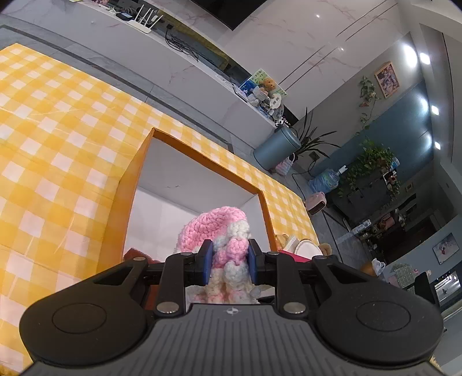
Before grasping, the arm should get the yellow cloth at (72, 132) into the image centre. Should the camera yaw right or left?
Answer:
left
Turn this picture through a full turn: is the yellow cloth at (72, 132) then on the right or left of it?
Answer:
left
